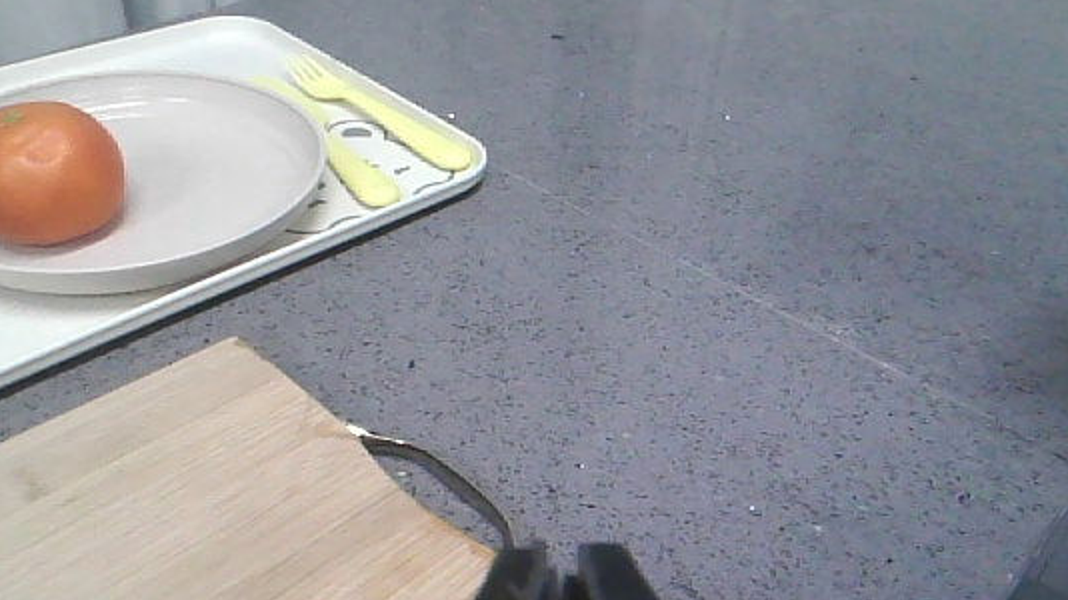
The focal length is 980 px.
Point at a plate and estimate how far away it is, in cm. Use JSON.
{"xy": [223, 157], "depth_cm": 54.5}
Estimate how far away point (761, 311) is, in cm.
47.6
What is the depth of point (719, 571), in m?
0.355
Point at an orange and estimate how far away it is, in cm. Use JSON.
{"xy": [35, 167], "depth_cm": 43.1}
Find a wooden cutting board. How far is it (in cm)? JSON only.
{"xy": [147, 575], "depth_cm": 31.9}
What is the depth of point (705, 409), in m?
0.419
